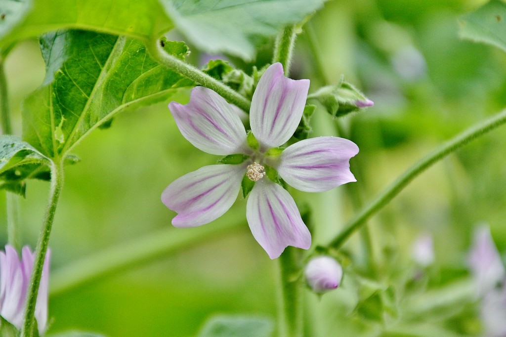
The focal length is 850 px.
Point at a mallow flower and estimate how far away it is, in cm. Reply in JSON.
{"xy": [255, 160], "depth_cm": 17.7}
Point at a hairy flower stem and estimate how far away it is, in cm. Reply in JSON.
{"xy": [42, 246], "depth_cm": 16.0}
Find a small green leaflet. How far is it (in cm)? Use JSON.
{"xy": [92, 86], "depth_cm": 17.3}
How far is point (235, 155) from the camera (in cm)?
17.9
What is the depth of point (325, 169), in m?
0.164
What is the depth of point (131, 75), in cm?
17.0
